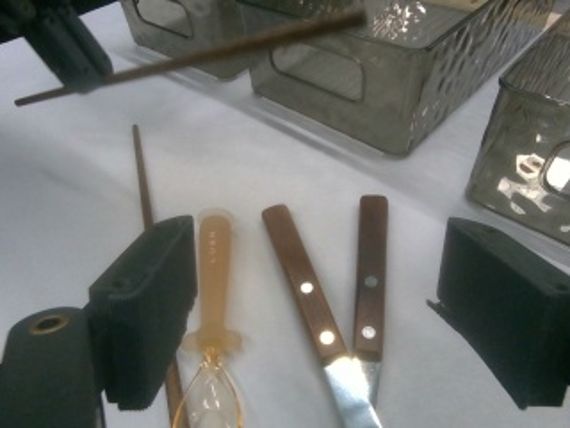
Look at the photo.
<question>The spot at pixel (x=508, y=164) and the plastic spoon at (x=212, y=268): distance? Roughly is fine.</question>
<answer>Around 16 cm.</answer>
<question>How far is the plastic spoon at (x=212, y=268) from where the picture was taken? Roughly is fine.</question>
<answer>Estimated at 21 cm.</answer>
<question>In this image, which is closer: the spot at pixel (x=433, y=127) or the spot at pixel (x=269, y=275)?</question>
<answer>The spot at pixel (x=269, y=275) is nearer the lens.</answer>
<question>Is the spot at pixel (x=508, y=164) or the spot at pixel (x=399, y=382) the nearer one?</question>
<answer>Going with the spot at pixel (x=399, y=382).</answer>
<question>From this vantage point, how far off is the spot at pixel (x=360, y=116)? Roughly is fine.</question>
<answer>It's 26 cm away.</answer>
